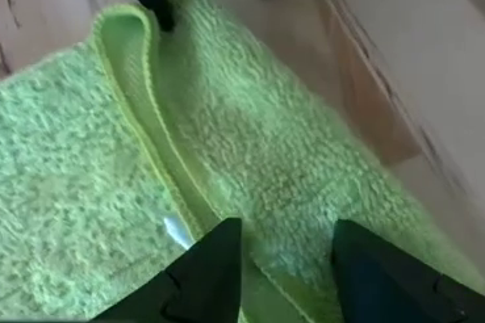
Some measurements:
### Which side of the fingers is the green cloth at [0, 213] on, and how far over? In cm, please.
8.6 centimeters left

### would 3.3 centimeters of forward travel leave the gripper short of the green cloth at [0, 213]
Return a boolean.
false

